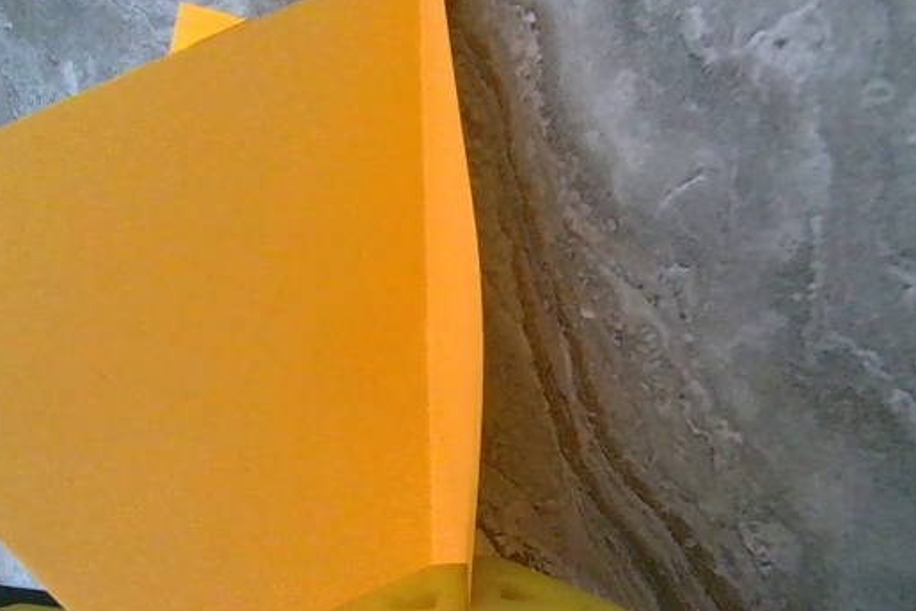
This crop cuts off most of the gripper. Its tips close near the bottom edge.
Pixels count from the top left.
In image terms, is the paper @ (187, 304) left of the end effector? Yep
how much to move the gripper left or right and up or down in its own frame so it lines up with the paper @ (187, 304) Left: 4.0 cm / up: 3.3 cm
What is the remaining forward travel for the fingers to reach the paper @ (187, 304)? About 2.3 cm
